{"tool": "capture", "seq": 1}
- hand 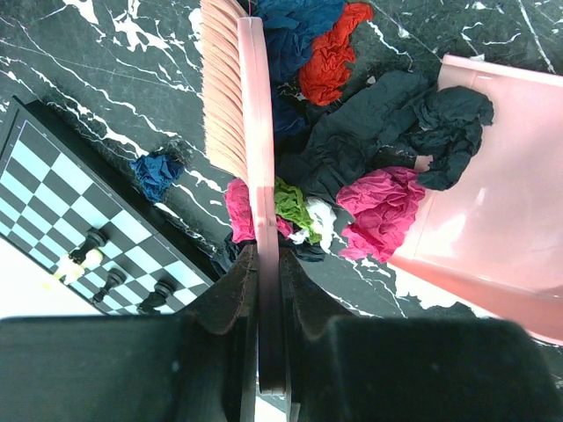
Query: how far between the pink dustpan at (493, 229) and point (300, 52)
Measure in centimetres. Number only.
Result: 16.0
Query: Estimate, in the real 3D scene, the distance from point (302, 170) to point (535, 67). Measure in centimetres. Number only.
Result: 12.7
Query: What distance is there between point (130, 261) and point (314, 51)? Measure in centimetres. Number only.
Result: 31.0
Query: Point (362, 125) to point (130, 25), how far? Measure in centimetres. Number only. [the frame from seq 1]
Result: 15.7
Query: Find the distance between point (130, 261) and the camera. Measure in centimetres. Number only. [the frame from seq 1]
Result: 38.7
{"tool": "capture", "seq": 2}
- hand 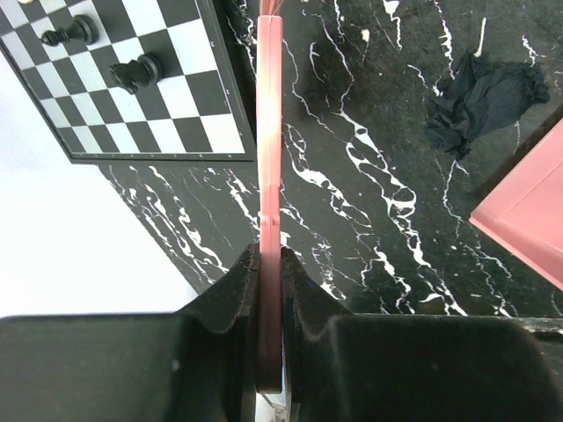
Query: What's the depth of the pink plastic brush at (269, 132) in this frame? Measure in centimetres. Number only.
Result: 13.3
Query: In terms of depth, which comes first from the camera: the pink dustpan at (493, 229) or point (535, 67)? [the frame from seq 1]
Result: point (535, 67)
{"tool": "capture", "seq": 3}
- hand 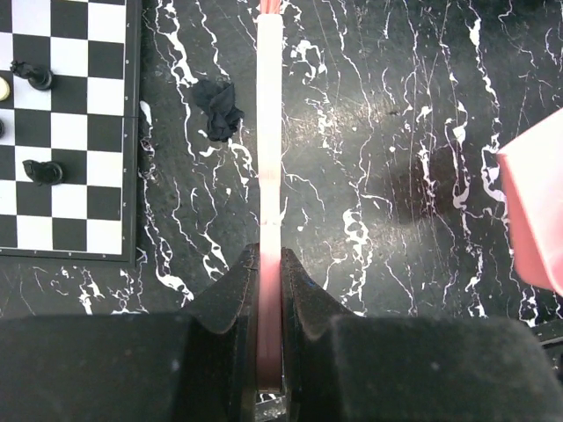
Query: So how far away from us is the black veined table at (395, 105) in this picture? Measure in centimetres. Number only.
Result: 38.1
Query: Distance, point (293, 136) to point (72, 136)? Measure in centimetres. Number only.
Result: 22.8
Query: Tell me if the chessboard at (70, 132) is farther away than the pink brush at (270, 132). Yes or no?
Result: Yes.
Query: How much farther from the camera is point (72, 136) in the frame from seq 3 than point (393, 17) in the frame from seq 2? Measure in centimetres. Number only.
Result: 14.3
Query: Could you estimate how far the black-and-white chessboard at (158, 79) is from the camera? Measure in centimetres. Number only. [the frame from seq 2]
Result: 28.9
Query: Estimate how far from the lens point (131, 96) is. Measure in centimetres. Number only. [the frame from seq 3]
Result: 34.5
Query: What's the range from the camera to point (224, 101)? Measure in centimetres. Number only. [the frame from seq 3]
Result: 36.9
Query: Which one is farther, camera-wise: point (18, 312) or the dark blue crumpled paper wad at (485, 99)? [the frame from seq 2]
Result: point (18, 312)
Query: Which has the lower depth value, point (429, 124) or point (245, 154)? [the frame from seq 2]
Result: point (429, 124)
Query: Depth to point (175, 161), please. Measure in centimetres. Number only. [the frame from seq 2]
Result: 35.2
